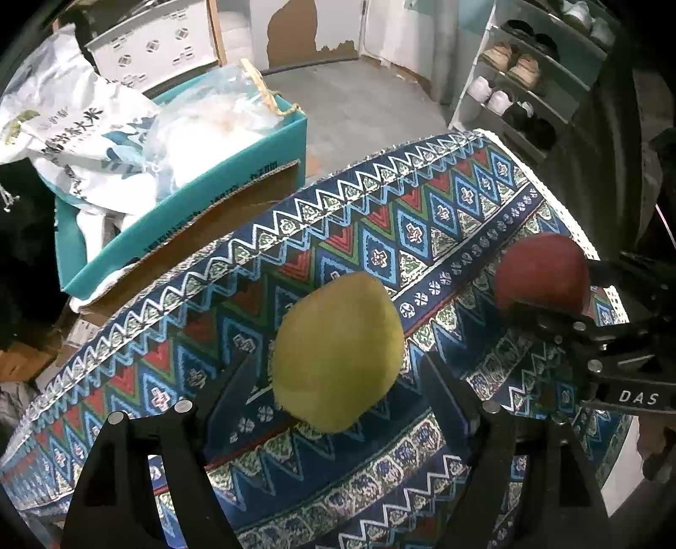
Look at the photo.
I'd like to know the distance between pixel x=138, y=421 and pixel x=474, y=266. Answer in centimetres. Format: JSON
=> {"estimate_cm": 23.0}
What's the range from the camera to pixel x=435, y=311 in centimetres? Format: JSON
=> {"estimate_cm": 17.5}
How far is pixel x=552, y=245 from pixel x=435, y=311 in centimetres? Format: JSON
=> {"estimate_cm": 9.4}
How far apart, point to point, are pixel x=124, y=238 and pixel x=449, y=381 in centimetres? Format: JSON
=> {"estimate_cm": 28.7}
